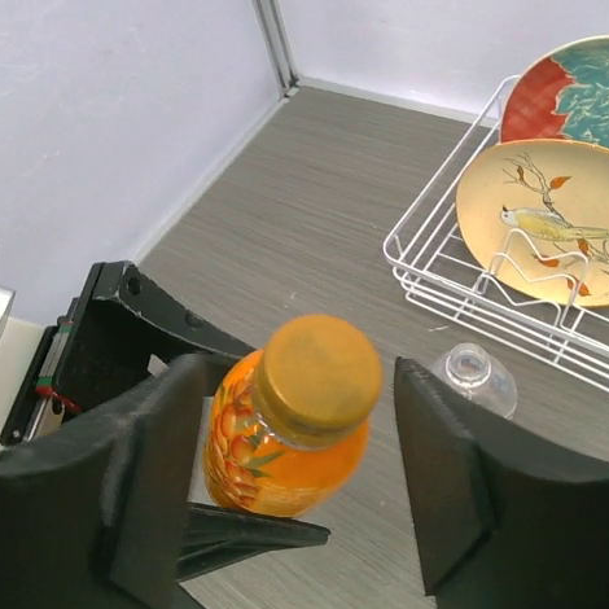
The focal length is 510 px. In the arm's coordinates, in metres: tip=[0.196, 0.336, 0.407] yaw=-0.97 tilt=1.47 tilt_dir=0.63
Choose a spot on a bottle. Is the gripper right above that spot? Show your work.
Bottle: pixel (474, 372)
Going straight down, the gripper lands at: (298, 371)
Error right in the image ≈ 0.071 m
Error up in the image ≈ 0.095 m
Image right, in the arm's axes = (cos(yaw), sin(yaw)) = (cos(-0.97), sin(-0.97)) = (0.565, -0.825)
Image up, in the arm's axes = (-sin(yaw), cos(yaw)) = (0.825, 0.565)
Move = error right × image right + error up × image up = 0.071 × (0.565, -0.825) + 0.095 × (0.825, 0.565) = (0.118, -0.005) m
New position = tip + move = (0.196, 0.336) + (0.118, -0.005) = (0.314, 0.331) m
Length of the move = √(0.118² + (-0.005)²) = 0.118 m
Lined up (within 0.02 m)? 0.118 ≥ 0.02, so no
